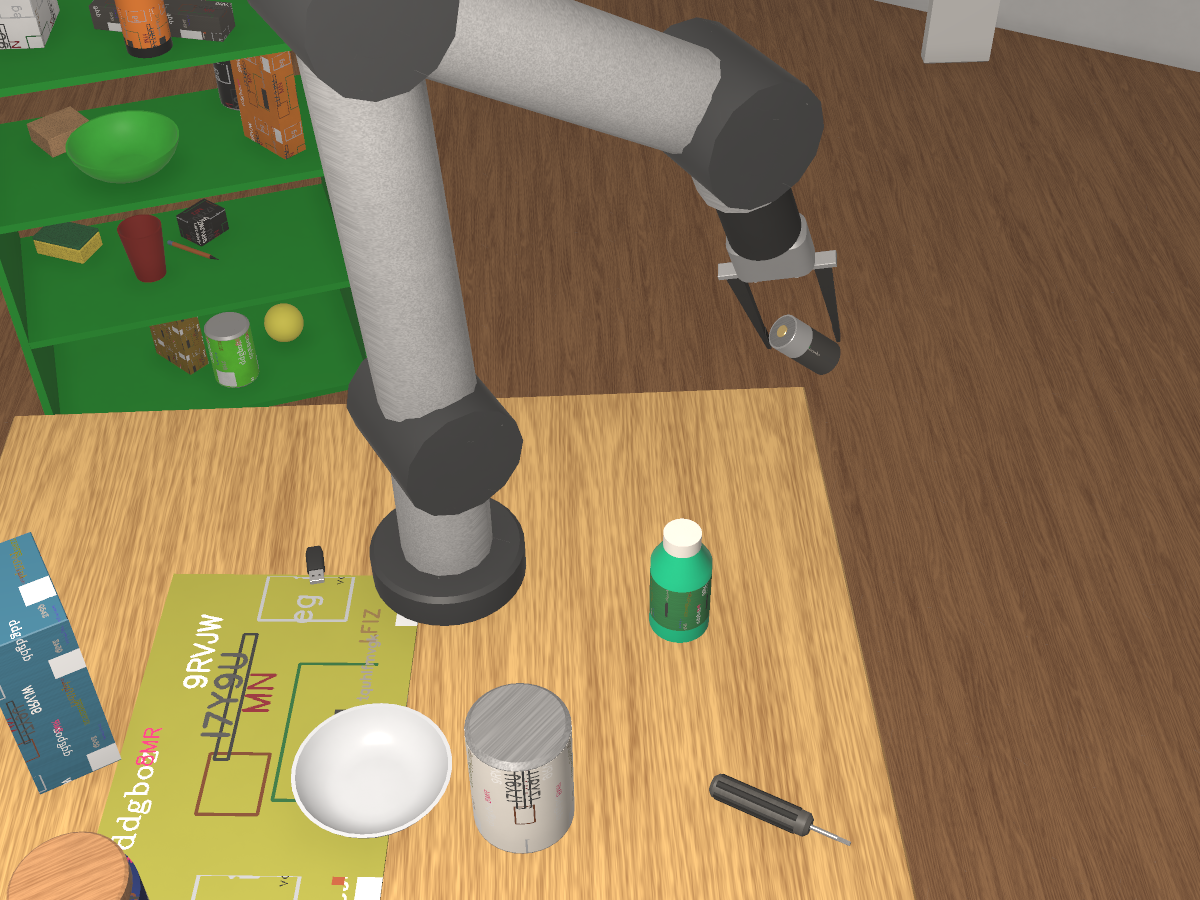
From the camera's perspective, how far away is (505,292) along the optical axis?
109.17 inches

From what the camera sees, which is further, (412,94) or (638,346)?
(638,346)

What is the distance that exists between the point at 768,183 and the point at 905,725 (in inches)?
46.09

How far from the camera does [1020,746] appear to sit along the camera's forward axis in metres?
2.046

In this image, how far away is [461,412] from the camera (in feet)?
3.672

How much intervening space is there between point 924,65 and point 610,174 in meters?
0.806

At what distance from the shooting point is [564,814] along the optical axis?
42.99 inches

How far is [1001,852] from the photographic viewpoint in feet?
6.331

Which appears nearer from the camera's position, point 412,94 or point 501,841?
point 412,94

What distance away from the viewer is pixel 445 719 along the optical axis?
1.189 metres

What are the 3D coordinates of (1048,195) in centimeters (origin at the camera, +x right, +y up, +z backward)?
(87.4, 49.6, -298.3)

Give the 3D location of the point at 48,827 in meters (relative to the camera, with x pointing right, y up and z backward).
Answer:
(-0.404, -0.276, -1.121)

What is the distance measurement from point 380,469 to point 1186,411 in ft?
5.347

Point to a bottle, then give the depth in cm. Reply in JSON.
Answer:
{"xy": [680, 583], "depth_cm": 119.2}

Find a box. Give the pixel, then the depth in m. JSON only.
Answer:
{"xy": [46, 675], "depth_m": 1.069}

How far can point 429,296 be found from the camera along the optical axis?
1052mm

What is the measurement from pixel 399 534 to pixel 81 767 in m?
0.302

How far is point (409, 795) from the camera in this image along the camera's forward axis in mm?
1131
